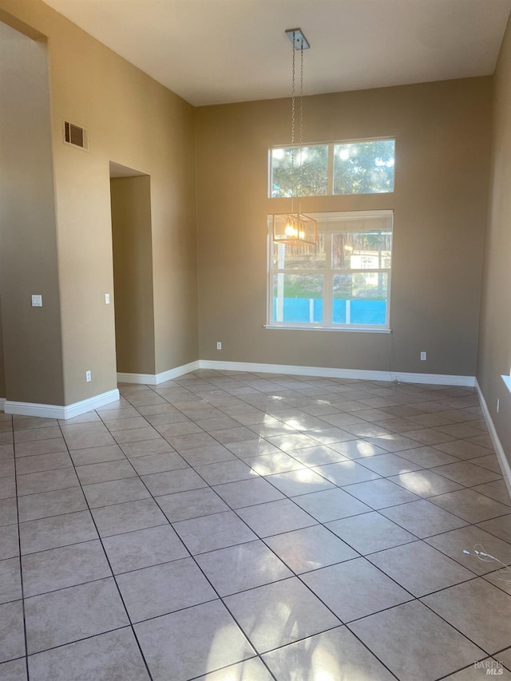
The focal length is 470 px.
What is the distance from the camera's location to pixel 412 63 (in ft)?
16.1

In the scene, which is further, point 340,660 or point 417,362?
point 417,362

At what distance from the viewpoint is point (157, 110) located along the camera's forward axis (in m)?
5.48

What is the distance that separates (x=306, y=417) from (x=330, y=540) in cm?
213

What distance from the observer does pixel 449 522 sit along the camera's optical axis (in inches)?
99.9

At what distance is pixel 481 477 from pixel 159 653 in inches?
92.3

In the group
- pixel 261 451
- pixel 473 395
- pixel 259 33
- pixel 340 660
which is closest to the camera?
pixel 340 660

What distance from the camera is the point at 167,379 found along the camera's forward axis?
5977mm

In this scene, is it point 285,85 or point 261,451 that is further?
point 285,85

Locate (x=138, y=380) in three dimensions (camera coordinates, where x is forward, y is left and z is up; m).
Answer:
(5.80, 1.43, -0.49)

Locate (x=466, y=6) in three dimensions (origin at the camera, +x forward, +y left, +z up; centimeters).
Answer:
(381, -170, 268)

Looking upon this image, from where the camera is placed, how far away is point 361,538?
239 cm

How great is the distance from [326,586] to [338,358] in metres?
4.29

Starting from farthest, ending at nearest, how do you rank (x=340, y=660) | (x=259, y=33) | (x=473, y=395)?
1. (x=473, y=395)
2. (x=259, y=33)
3. (x=340, y=660)

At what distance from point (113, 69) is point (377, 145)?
3071 millimetres

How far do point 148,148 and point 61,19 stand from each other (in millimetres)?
1529

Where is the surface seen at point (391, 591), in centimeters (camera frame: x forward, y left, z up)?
(197, -57, -105)

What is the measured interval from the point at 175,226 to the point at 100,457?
11.2ft

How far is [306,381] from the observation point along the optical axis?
236 inches

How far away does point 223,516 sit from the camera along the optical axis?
2.62m

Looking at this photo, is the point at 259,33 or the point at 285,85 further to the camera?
the point at 285,85

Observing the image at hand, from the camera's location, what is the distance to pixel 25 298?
4289 mm

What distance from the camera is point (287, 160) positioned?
6.10m
